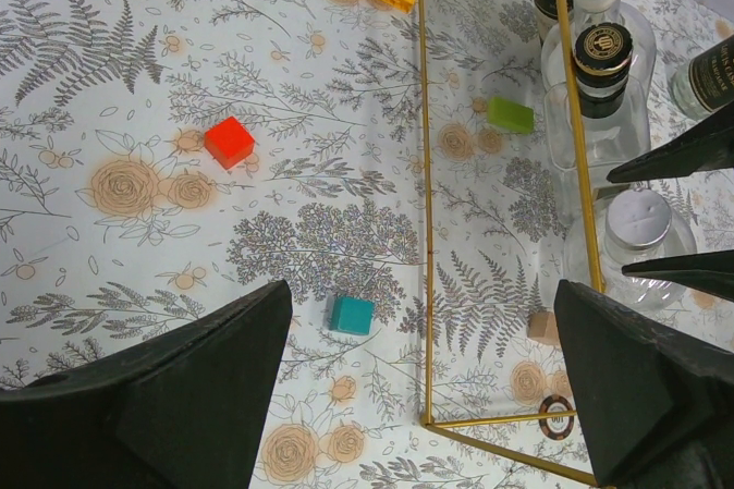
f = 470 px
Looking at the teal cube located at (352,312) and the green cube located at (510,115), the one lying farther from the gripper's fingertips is the green cube.
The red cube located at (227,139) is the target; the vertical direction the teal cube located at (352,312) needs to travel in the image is up.
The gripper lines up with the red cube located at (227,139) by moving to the left.
